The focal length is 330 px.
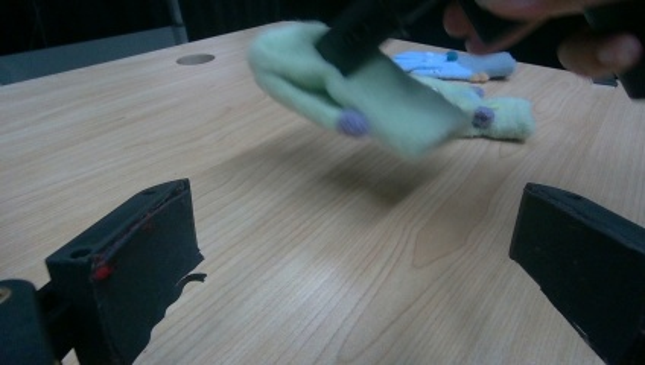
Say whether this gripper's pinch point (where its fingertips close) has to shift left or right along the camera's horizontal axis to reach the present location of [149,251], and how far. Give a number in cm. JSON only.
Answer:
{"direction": "left", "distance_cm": 4.6}

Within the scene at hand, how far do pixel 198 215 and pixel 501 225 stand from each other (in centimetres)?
17.1

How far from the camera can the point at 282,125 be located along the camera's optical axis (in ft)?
0.921

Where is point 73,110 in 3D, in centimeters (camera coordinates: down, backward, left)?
(-7.0, -31.3, 23.8)

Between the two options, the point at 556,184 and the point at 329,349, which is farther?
the point at 556,184

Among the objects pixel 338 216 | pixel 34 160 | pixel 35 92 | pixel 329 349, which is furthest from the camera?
pixel 35 92

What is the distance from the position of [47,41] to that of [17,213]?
5.647 ft

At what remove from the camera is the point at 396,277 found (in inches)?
6.11

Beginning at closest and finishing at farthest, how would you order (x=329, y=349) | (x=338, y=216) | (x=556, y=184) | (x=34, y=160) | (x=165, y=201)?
(x=165, y=201), (x=329, y=349), (x=338, y=216), (x=556, y=184), (x=34, y=160)

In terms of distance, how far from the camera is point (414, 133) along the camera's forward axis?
158 millimetres

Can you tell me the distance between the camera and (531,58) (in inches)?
17.65

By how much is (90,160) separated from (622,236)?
29.0 centimetres

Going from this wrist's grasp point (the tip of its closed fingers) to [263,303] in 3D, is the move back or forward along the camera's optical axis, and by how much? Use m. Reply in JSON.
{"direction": "forward", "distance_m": 0.031}

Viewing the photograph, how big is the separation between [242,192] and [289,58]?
3.42 inches

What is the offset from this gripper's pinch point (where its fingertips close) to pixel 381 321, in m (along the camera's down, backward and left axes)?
(0.050, -0.024, -0.015)

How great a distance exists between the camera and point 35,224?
0.186 m

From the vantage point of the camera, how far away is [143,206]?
7.1cm

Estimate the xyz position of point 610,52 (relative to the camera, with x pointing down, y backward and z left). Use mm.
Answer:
(-51, -128, -112)

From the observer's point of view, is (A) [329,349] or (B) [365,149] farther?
(B) [365,149]

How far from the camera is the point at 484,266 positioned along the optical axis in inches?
6.29

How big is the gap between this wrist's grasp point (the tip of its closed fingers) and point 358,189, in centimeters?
9.7

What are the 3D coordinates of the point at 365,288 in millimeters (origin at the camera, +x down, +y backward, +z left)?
(48, -150, -20)

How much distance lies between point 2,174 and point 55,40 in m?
1.663

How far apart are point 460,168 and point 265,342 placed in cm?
16.9

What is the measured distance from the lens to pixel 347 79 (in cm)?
16.2

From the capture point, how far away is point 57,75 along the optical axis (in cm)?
39.5
